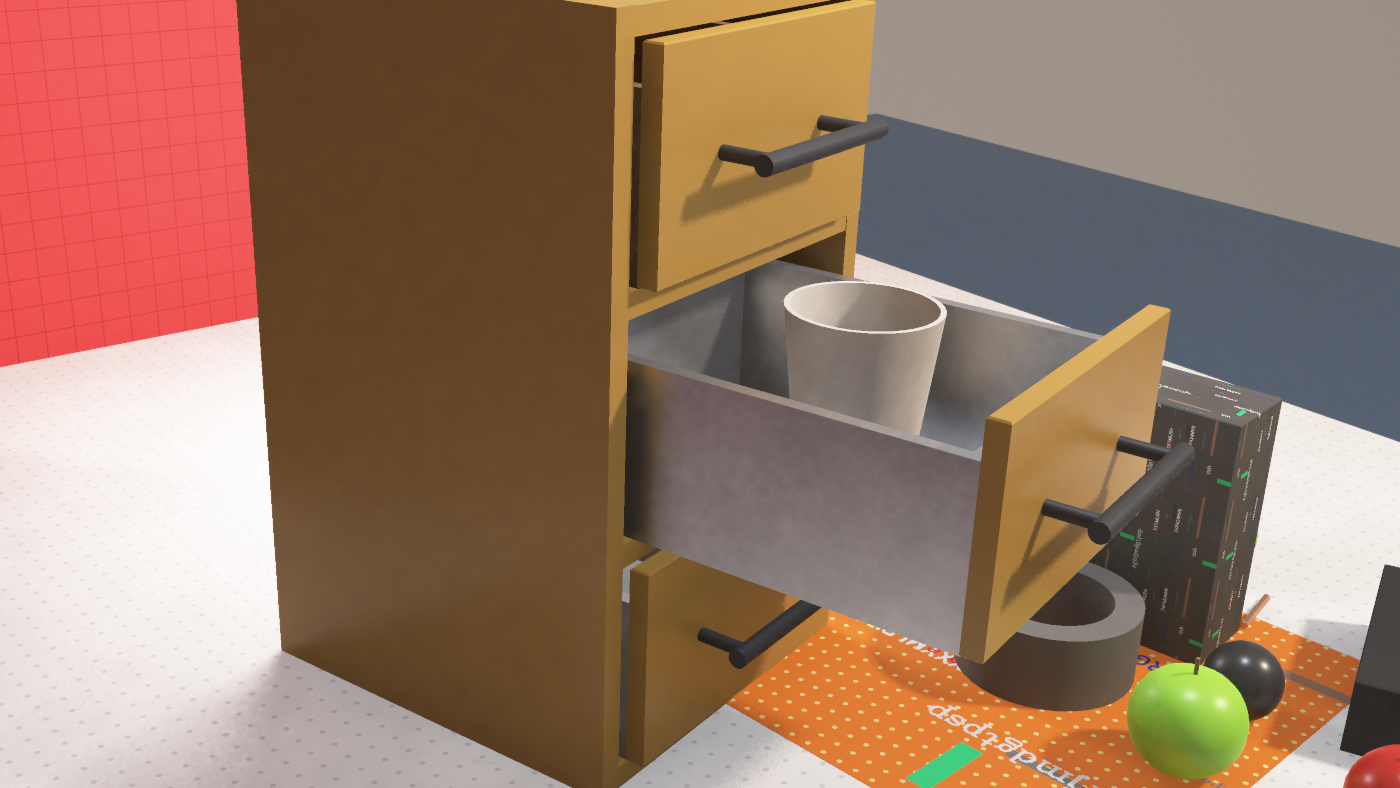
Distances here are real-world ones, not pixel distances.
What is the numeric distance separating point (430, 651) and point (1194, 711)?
1.383ft

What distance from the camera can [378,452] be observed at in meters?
0.869

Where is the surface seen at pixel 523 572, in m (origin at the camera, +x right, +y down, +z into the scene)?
(-0.092, 0.094, 0.830)

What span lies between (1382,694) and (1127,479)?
21.9cm

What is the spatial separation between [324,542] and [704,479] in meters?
0.270

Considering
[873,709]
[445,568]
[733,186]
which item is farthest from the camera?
[873,709]

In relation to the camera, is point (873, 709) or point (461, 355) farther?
point (873, 709)

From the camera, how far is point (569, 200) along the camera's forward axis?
2.423 feet

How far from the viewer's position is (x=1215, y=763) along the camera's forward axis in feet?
2.822

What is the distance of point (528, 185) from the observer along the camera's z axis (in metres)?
0.750

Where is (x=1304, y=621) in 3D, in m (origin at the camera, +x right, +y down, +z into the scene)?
(0.404, 0.152, 1.058)

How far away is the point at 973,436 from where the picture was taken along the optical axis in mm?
891

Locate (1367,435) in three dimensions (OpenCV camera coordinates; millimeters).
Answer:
(575, 36, 1365)

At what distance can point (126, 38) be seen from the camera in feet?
4.506

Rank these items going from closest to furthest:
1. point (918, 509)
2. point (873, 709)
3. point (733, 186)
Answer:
point (918, 509) < point (733, 186) < point (873, 709)

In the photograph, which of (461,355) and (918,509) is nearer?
(918,509)

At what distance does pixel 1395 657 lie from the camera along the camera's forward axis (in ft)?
3.041

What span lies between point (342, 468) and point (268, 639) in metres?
0.162

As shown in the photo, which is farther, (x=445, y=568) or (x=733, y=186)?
(x=445, y=568)

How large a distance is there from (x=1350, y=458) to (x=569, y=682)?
78.4 cm

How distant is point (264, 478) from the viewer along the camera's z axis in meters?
1.203

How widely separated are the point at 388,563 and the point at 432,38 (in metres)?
0.301

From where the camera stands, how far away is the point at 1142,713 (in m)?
0.873
